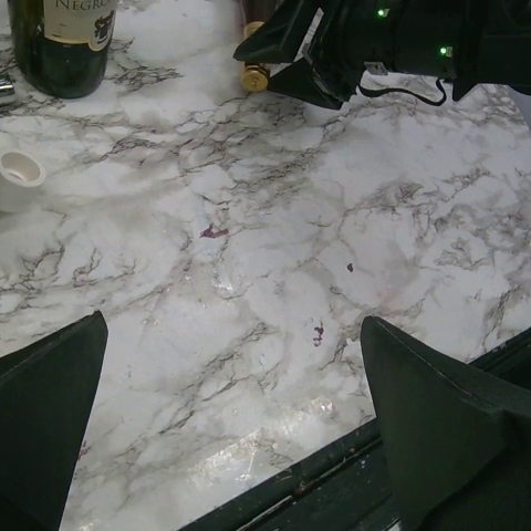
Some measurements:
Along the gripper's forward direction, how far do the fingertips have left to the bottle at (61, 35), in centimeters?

24.5cm.

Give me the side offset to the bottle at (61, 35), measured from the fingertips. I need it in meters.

Left 0.130m.

